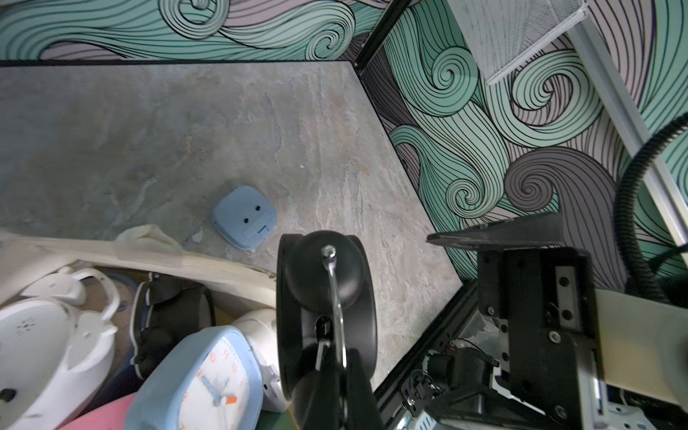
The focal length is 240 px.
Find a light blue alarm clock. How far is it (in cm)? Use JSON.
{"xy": [201, 391], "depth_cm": 17.8}
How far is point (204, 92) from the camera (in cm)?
47.2
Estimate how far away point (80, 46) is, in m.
0.386
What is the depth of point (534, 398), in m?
0.165
